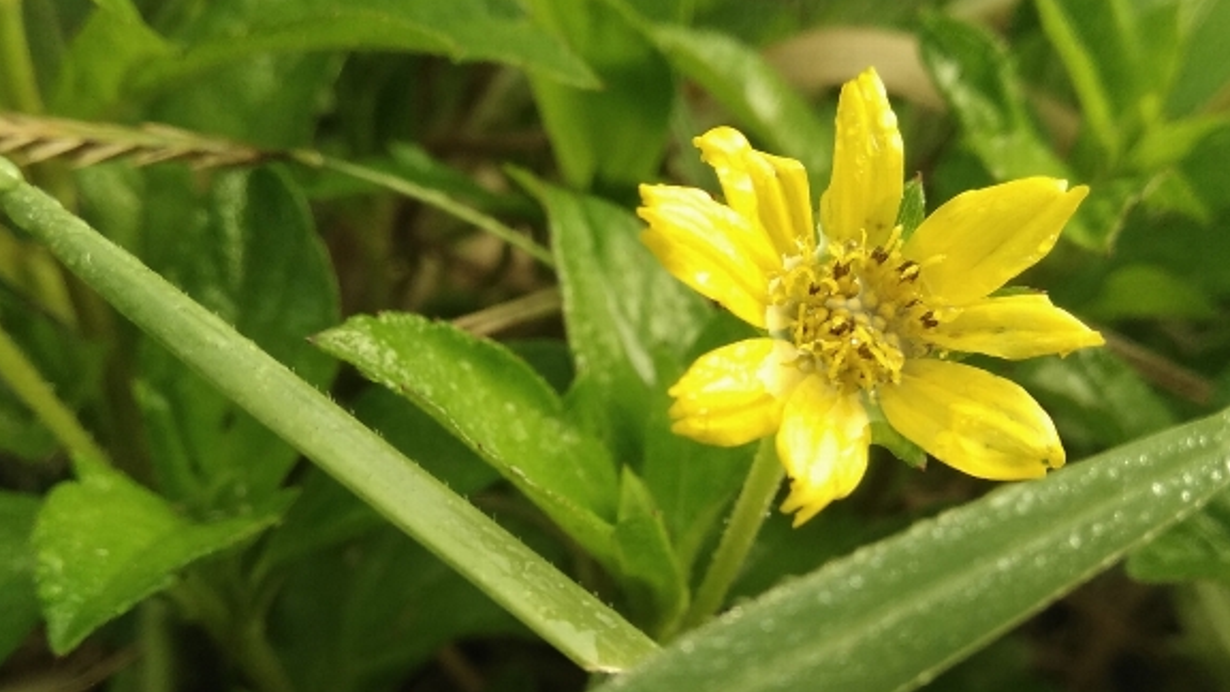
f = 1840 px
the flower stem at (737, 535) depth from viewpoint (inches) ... 4
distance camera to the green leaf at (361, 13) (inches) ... 4
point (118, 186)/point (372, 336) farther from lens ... point (118, 186)
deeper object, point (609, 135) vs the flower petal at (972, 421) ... point (609, 135)
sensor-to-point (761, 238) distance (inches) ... 4
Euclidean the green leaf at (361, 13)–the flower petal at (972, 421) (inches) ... 2
